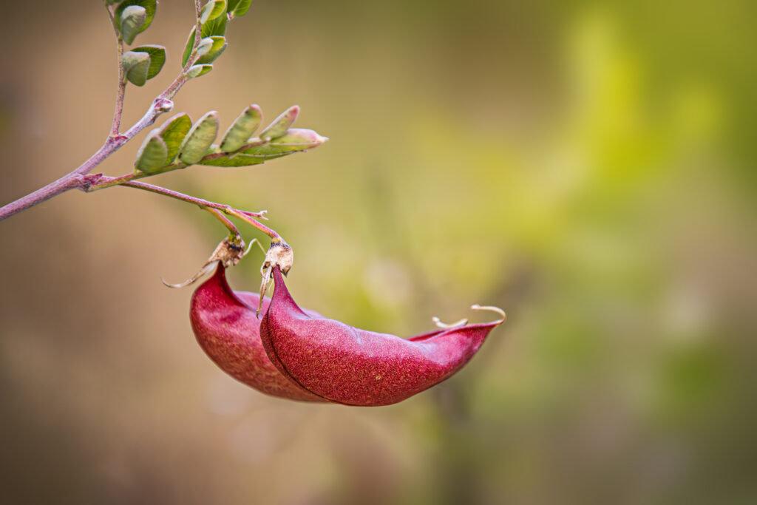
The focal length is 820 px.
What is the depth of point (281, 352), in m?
0.137
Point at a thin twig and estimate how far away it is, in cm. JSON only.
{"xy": [208, 205], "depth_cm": 12.9}
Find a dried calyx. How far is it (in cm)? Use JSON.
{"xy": [219, 256], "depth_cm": 16.0}
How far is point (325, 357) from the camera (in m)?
0.139
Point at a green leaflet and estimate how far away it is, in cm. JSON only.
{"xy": [199, 138], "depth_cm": 12.3}
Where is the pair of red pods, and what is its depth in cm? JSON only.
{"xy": [321, 347], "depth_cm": 13.8}
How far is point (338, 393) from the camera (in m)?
0.143
